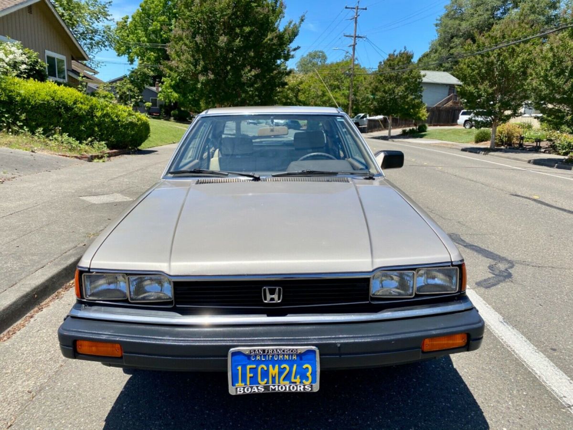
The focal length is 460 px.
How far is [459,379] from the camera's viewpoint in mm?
2838

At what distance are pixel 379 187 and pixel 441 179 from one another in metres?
9.66

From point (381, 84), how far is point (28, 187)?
3629cm

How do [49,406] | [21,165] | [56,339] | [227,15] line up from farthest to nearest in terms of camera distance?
[227,15], [21,165], [56,339], [49,406]

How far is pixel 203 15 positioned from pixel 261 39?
3.09 meters

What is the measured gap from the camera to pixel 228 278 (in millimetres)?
2121

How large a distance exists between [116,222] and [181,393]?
41.8 inches

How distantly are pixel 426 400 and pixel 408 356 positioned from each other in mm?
661

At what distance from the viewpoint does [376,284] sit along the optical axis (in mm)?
2205

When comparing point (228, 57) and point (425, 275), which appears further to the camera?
point (228, 57)

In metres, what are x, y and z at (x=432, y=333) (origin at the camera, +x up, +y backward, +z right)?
(-0.56, -2.14, 0.69)

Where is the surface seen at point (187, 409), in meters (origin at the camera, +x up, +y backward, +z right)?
(-1.07, -2.51, -0.54)

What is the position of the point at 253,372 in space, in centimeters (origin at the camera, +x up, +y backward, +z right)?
(-72, -209, -15)

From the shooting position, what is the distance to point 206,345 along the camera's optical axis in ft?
6.75

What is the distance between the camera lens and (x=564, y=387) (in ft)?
8.99

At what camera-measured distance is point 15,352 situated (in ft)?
10.4

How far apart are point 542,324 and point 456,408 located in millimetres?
1541

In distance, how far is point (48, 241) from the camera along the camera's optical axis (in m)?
5.16

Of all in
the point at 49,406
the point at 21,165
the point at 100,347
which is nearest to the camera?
the point at 100,347

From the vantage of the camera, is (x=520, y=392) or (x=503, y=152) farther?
(x=503, y=152)

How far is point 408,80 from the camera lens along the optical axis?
39969 millimetres

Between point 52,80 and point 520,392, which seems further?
point 52,80

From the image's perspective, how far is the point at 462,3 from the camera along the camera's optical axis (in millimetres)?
73625
